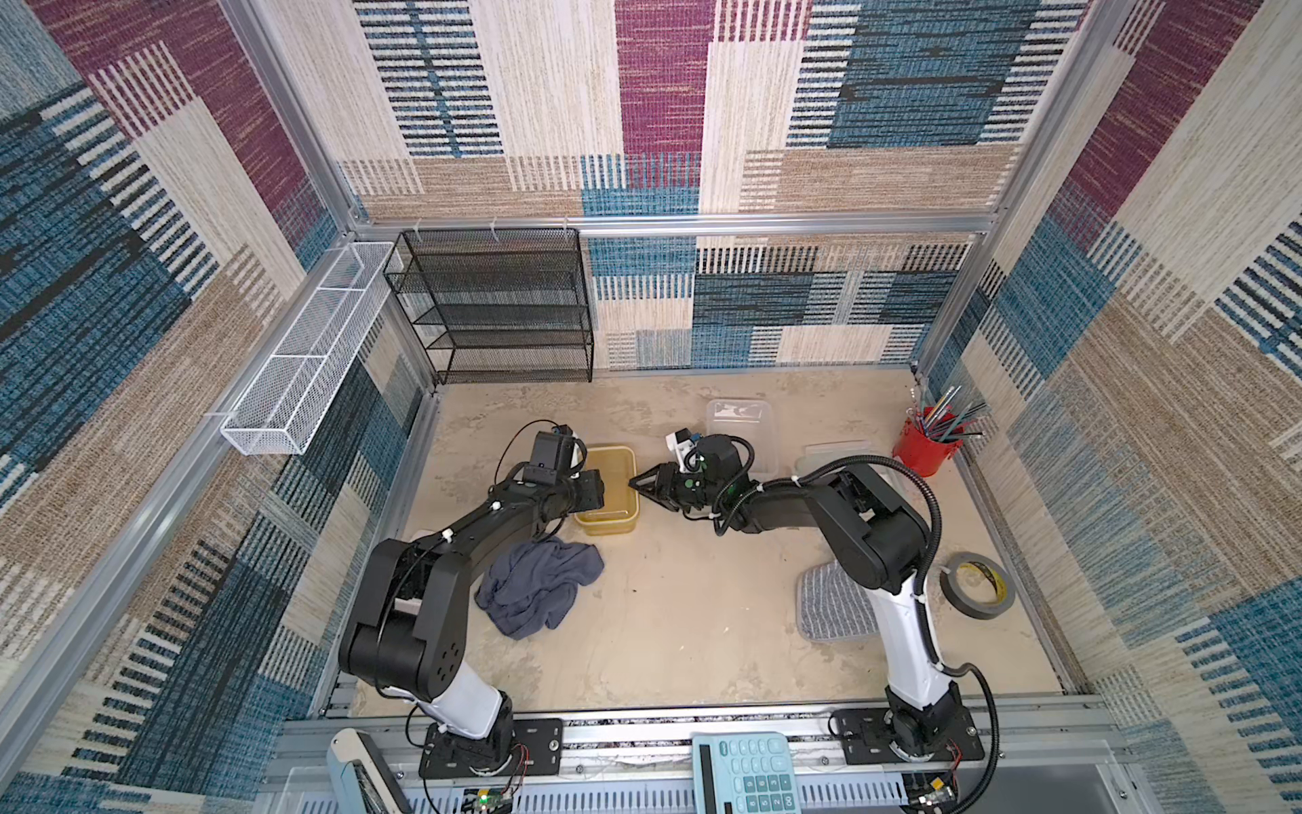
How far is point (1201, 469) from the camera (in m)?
0.624
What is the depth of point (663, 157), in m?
0.880
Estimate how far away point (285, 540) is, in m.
0.787
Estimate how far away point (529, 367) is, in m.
1.244
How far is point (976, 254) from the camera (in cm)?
101.2
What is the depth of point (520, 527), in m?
0.632
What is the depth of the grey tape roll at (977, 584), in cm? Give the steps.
Edges: (977, 551), (977, 616)
True size ≈ 11.4 cm
Apparent size = 616 − 551 = 65 px
Focal length ≈ 510 px
Depth = focal length × true size / apparent size = 510 × 11.4 / 65 = 89.4 cm
